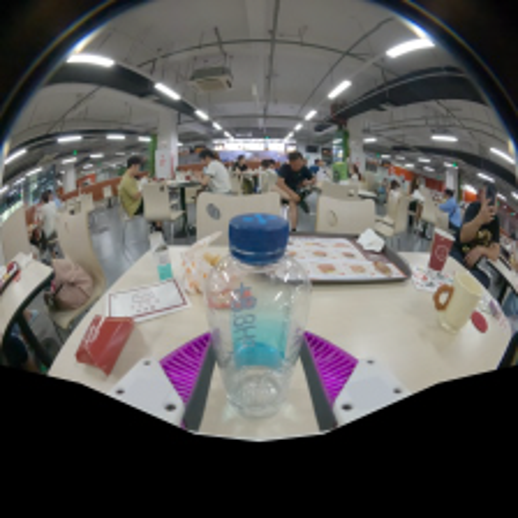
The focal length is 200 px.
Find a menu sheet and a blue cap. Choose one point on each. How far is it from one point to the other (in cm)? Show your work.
Menu sheet: at (341, 260), depth: about 50.3 cm
Blue cap: at (255, 239), depth: about 8.7 cm
Difference in the image plane: about 21.5 cm
Depth difference = 50.3 - 8.7 = 41.6 cm
Straight-line distance = sqrt(difference in the image plane^2 + depth difference^2) = sqrt(21.5^2 + 41.6^2) = 46.8 cm
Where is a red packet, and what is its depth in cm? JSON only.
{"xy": [107, 348], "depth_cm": 20.1}
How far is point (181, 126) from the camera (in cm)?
588.8
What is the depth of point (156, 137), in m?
5.384
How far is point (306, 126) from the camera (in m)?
6.476
